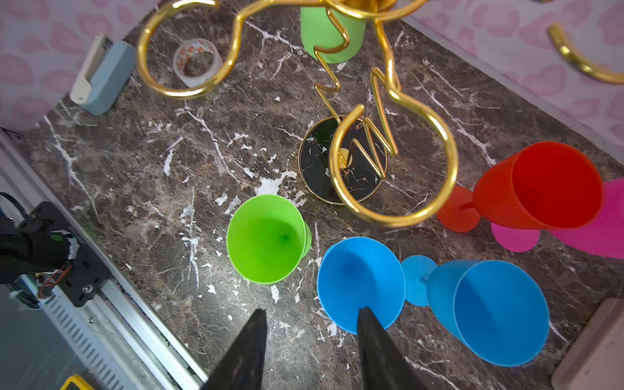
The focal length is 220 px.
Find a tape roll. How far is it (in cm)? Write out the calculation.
Location: (191, 47)
Opposite edges: (176, 74), (215, 46)
Apparent span = √((215 - 176)² + (74 - 46)²) = 48 px
Actual span ≈ 9.4 cm
Distance = focal length · actual span / apparent span = 220 · 9.4 / 48 = 43.1 cm
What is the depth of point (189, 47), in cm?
45.0
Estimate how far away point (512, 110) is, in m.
0.403
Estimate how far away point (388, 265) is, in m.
0.236
